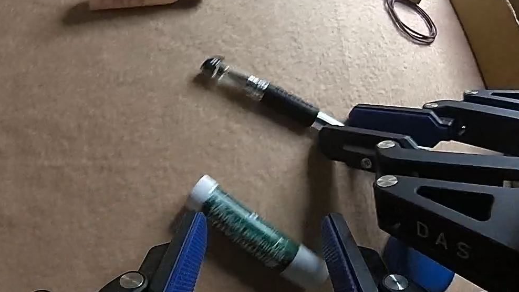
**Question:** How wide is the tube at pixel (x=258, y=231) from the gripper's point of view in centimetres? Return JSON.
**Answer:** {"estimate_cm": 1.6}

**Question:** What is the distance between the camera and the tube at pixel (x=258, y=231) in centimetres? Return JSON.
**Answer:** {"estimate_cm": 12.8}

